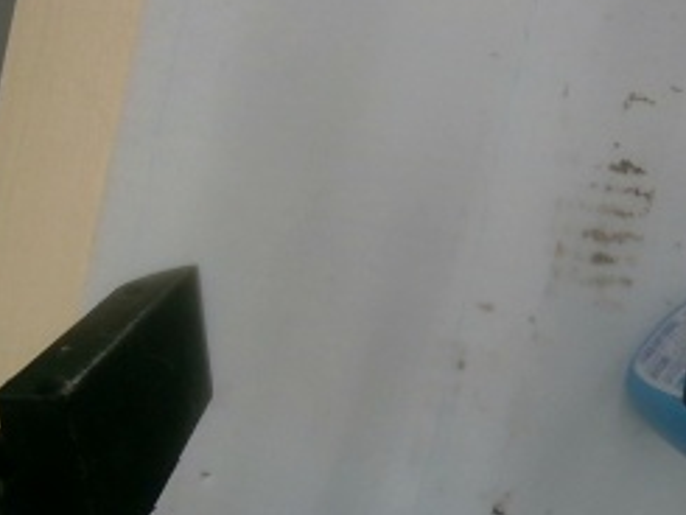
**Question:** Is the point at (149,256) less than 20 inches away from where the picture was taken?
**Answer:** yes

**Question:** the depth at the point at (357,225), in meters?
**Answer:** 0.312 meters

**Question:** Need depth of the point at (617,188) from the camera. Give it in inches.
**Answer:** 11.3 inches

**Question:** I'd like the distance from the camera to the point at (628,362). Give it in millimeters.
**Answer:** 283 millimeters

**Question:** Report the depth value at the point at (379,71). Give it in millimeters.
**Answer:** 312 millimeters

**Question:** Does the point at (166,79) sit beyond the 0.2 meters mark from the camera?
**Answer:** yes

